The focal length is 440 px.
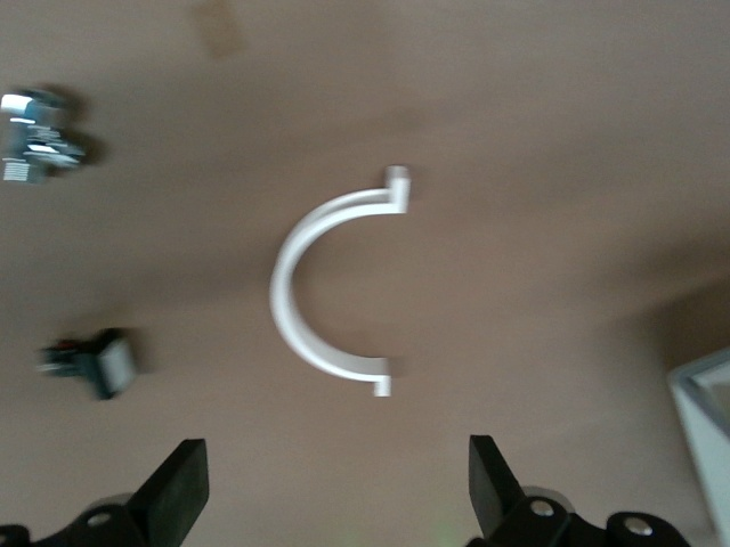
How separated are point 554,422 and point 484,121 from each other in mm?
321

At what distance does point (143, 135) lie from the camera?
28.9 centimetres

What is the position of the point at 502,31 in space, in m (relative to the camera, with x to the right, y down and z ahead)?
(0.084, -0.154, 0.274)

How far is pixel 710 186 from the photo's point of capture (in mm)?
336

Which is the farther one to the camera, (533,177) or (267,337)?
(267,337)

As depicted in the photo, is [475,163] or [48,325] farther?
[48,325]

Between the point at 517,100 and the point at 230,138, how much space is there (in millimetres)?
194

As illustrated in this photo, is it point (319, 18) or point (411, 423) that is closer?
point (319, 18)

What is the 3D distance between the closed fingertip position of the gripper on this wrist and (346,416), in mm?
276

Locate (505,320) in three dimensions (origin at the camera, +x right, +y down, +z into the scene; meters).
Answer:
(0.120, 0.037, 0.385)

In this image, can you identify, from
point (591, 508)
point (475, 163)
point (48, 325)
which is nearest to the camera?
point (475, 163)

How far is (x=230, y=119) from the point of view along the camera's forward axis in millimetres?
289

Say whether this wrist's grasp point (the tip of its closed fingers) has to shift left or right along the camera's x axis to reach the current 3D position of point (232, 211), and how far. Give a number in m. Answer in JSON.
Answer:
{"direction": "left", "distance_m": 0.089}

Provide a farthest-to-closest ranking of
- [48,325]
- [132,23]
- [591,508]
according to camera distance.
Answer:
[591,508] → [48,325] → [132,23]

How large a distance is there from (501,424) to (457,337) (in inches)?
5.01

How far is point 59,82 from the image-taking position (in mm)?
271

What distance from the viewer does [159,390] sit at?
0.397 metres

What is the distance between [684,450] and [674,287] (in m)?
0.237

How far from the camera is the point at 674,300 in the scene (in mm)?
388

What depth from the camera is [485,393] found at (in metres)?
0.428

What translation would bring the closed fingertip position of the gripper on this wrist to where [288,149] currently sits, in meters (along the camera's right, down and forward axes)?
(-0.045, -0.150, 0.137)

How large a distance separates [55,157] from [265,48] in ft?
0.502

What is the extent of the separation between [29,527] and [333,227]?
0.479 meters

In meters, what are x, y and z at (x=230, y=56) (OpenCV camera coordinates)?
(-0.085, -0.137, 0.271)

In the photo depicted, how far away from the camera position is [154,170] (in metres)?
0.301

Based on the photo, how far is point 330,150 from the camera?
0.303 metres

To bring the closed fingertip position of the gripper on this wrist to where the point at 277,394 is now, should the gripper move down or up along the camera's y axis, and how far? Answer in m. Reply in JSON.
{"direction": "down", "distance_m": 0.046}
